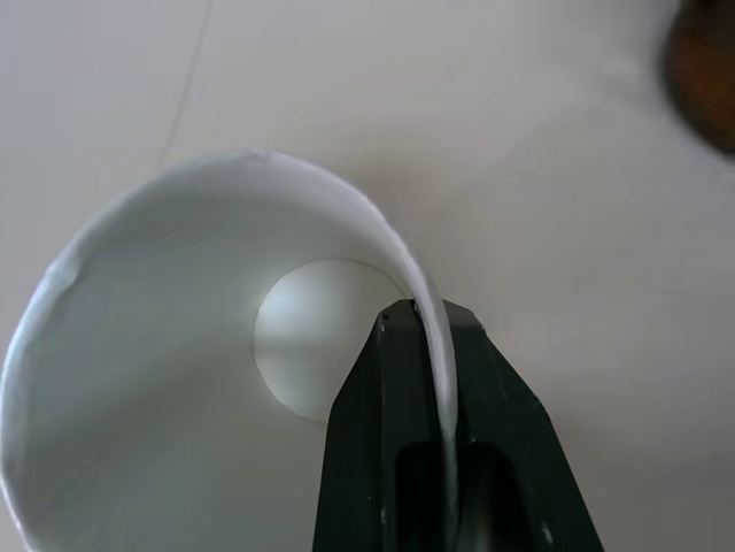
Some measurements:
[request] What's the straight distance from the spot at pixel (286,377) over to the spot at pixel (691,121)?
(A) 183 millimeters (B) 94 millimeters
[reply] A
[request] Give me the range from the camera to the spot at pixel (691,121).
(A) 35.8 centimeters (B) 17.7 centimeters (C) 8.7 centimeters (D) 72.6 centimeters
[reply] B
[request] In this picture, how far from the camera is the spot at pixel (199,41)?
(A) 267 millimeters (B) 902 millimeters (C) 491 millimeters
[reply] A
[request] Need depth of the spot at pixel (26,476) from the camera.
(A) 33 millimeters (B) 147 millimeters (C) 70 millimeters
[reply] C
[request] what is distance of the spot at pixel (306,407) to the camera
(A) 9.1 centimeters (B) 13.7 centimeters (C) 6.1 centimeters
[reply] B
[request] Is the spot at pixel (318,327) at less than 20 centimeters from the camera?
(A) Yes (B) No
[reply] A
